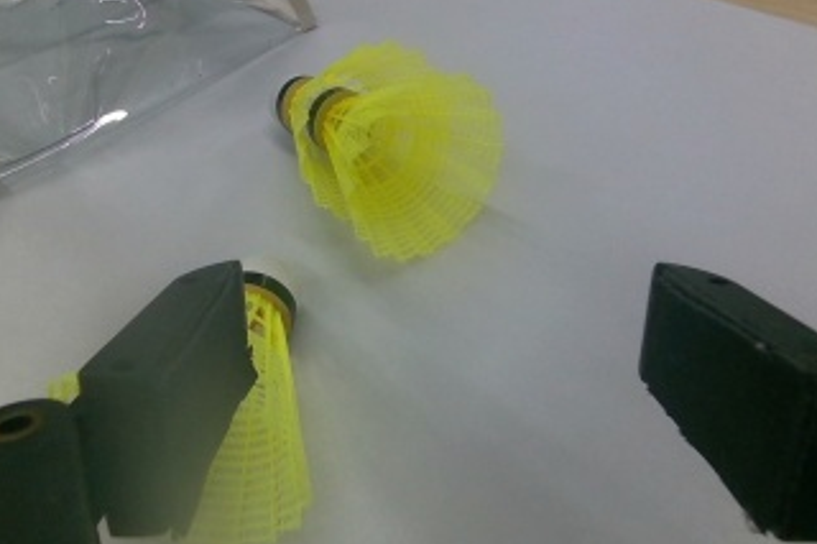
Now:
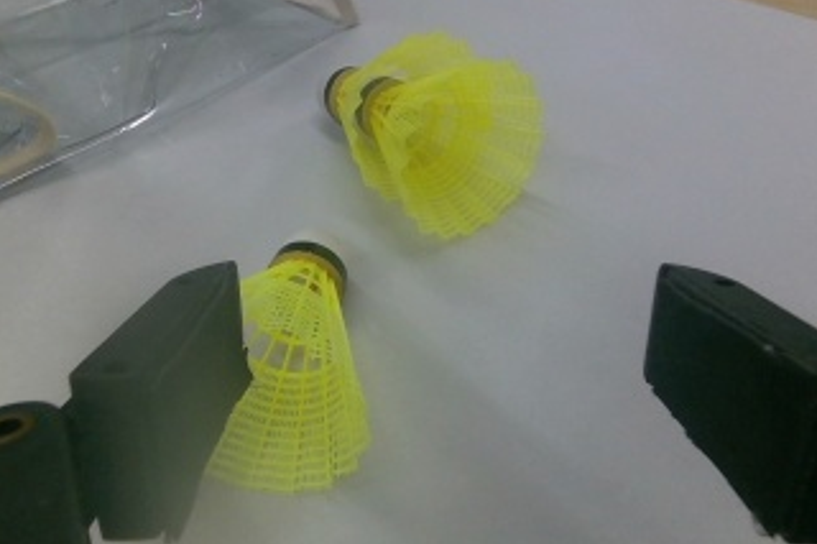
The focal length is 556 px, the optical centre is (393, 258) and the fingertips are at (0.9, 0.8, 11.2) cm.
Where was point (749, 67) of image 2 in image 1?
[720, 70]
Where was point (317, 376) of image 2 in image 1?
[262, 419]
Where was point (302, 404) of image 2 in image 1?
[248, 449]
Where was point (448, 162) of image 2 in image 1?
[406, 177]
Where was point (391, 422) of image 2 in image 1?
[343, 465]
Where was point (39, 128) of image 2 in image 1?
out of view
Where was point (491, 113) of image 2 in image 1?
[449, 126]
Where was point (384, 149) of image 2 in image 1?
[335, 166]
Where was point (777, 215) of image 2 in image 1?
[757, 221]
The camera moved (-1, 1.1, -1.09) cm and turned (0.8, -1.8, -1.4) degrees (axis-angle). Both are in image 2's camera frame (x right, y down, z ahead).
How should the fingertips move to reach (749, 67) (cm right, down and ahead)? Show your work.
In image 1: (720, 70)
Lens distortion: small
Without the rotation = (720, 70) rotated by (-0.8, 1.8, 1.4) degrees = (747, 83)
Shift in y = 83 - 67 = 16 px
Pixels from centre = 83 - 258 = -175 px
Depth = (focal length · move down - pixels from centre · move ahead) / shift = (556 · 1.1 - (-175) · (-1.09)) / 16 = (611.6 - 190.75) / 16 = 420.85 / 16 = 26.3 cm
Right of the camera ≈ 17.0 cm
Down from the camera ≈ -9.1 cm
Offset = (right, down, depth) - fingertips = (17.0, -9.1, 26.3) - (0.9, 0.8, 11.2) = (16.1, -9.9, 15.1) cm
Between the fingers? no
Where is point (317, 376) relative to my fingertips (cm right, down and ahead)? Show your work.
In image 1: (262, 419)
Lens distortion: small
Without the rotation = (262, 419) rotated by (-0.8, 1.8, 1.4) degrees = (276, 423)
Shift in y = 423 - 376 = 47 px
Pixels from centre = 423 - 258 = 165 px
Depth = (focal length · move down - pixels from centre · move ahead) / shift = (556 · 1.1 - 165 · (-1.09)) / 47 = (611.6 - (-179.85)) / 47 = 791.45 / 47 = 16.8 cm
Right of the camera = (x - centre x) · depth / focal length = (317 - 393) · 16.8 / 556 = -2.3 cm
Down from the camera = (y - centre y) · depth / focal length = (376 - 258) · 16.8 / 556 = 3.6 cm
Offset = (right, down, depth) - fingertips = (-2.3, 3.6, 16.8) - (0.9, 0.8, 11.2) = (-3.2, 2.8, 5.6) cm
Between the fingers? no
